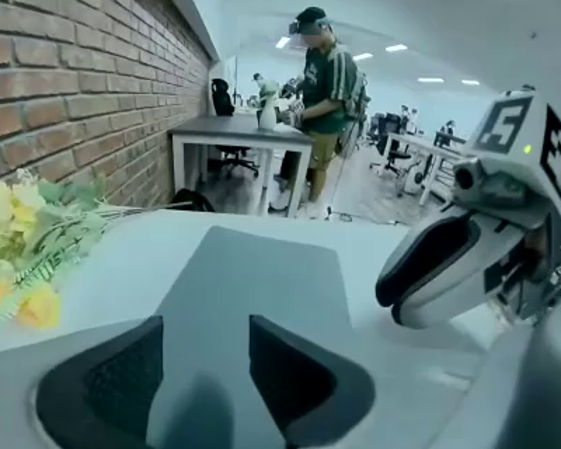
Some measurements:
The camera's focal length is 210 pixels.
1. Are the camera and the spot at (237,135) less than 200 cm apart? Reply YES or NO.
YES.
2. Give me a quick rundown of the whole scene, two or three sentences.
A gripper's open jaws with dark pads are over a white tabletop that has a grey area in the middle, with a second gripper-like device carrying black-and-white markers on the right. Yellow flowers lie at the left beside a brick wall. Behind, a person in a green top and cap stands at another table in a bright office with chairs, desks and more people.
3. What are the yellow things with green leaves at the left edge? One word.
Flowers
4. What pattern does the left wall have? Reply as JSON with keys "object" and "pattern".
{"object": "left wall", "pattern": "brick"}
